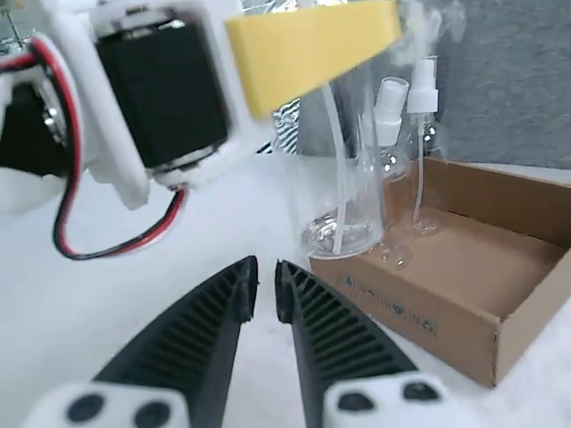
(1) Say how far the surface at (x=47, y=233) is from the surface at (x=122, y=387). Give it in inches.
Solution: Approx. 20.2 in
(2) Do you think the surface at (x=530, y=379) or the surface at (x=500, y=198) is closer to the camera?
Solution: The surface at (x=530, y=379)
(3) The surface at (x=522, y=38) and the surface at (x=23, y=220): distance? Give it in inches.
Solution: Approx. 24.8 in
